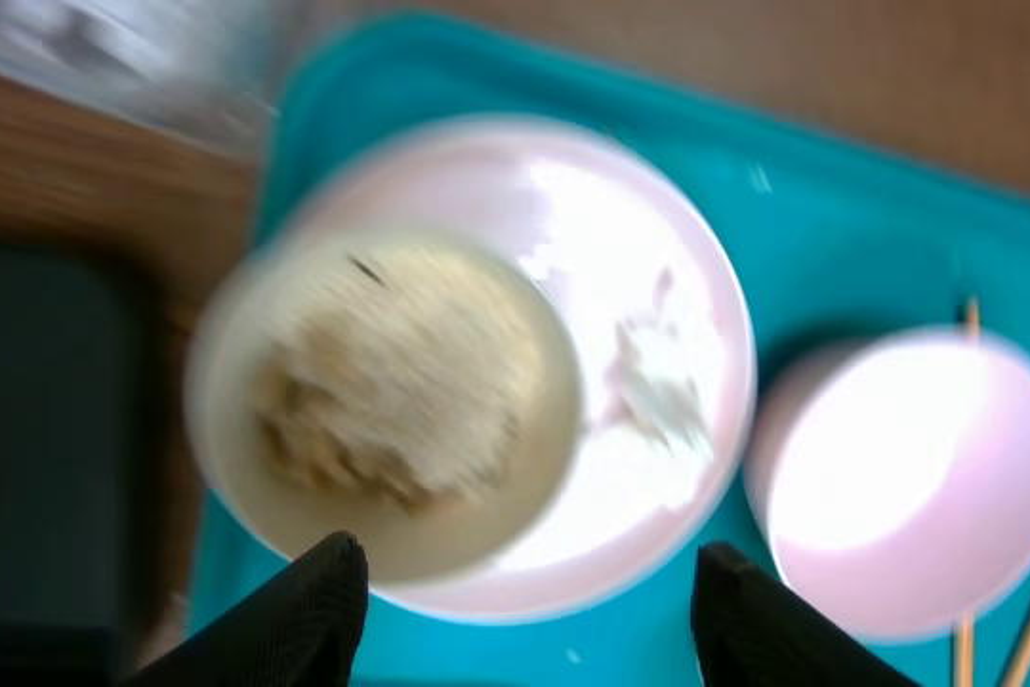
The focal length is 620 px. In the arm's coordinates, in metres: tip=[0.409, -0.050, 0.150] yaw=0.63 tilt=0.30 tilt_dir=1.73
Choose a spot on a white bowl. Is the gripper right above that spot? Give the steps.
White bowl: pixel (908, 457)
Going straight down, the gripper lands at: (478, 369)
Gap right in the picture ≈ 0.191 m
Gap up in the picture ≈ -0.047 m
Picture right, in the arm's axes = (cos(yaw), sin(yaw)) = (cos(0.63), sin(0.63)) = (0.808, 0.589)
Picture up, in the arm's axes = (-sin(yaw), cos(yaw)) = (-0.589, 0.808)
Move = gap right · picture right + gap up · picture up = 0.191 · (0.808, 0.589) + (-0.047) · (-0.589, 0.808) = (0.182, 0.075) m
New position = tip + move = (0.409, -0.050) + (0.182, 0.075) = (0.591, 0.025) m
Distance to move = √(0.182² + 0.075²) = 0.197 m
Lined up (within 0.02 m)? 0.197 ≥ 0.02, so no
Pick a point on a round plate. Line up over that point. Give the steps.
Round plate: pixel (533, 187)
Going straight down, the gripper lands at: (478, 369)
Gap right in the picture ≈ 0.019 m
Gap up in the picture ≈ 0.064 m
Picture right, in the arm's axes = (cos(yaw), sin(yaw)) = (cos(0.63), sin(0.63)) = (0.808, 0.589)
Picture up, in the arm's axes = (-sin(yaw), cos(yaw)) = (-0.589, 0.808)
Move = gap right · picture right + gap up · picture up = 0.019 · (0.808, 0.589) + 0.064 · (-0.589, 0.808) = (-0.022, 0.063) m
New position = tip + move = (0.409, -0.050) + (-0.022, 0.063) = (0.387, 0.013) m
Distance to move = √((-0.022)² + 0.063²) = 0.067 m
Lined up before the move (within 0.02 m)? 0.067 ≥ 0.02, so no
